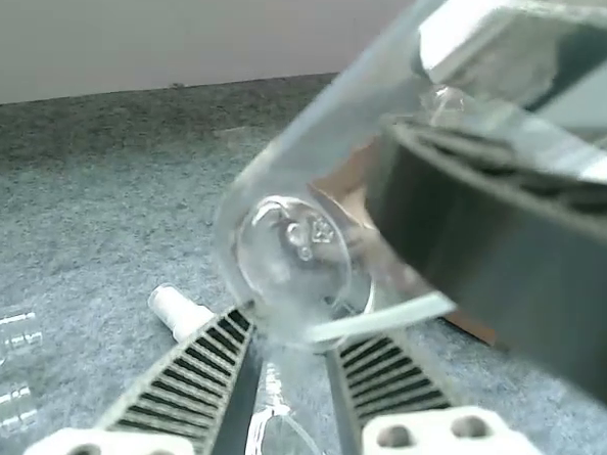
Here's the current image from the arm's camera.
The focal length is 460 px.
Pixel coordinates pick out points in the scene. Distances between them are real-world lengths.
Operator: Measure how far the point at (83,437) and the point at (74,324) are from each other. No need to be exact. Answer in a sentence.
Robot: As the crow flies, the point at (83,437) to the point at (74,324) is 8 inches.
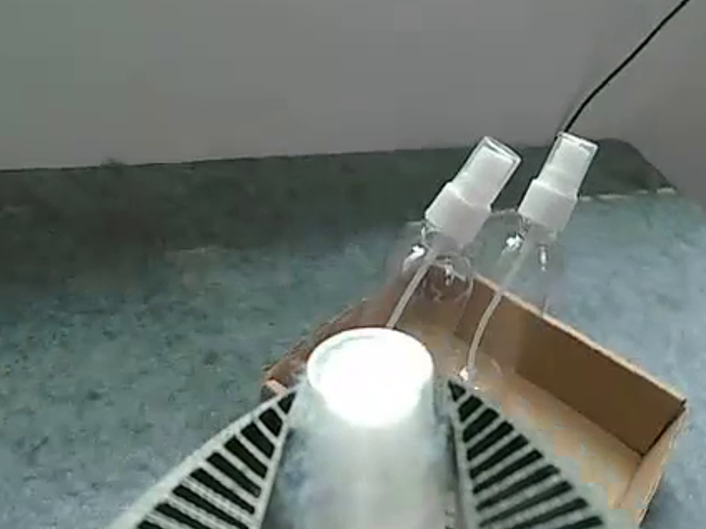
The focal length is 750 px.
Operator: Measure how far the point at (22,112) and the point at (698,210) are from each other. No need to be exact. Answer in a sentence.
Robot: As the crow flies, the point at (22,112) to the point at (698,210) is 21 inches.
